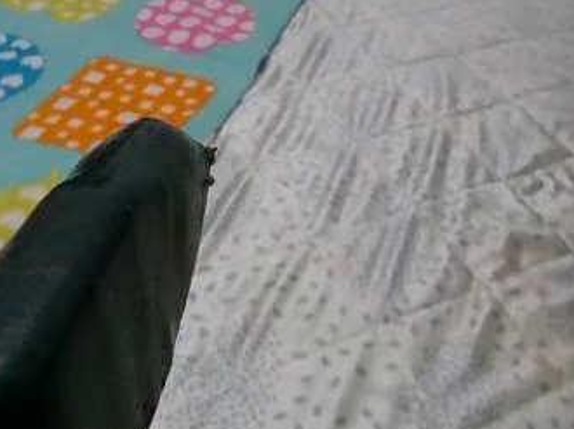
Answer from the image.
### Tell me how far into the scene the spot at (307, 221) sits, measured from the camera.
about 554 mm

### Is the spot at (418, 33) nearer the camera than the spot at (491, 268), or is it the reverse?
the spot at (491, 268)

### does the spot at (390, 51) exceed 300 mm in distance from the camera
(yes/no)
yes

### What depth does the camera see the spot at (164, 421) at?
about 441 mm

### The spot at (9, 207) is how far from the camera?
about 550 mm

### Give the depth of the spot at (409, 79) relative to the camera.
about 694 mm

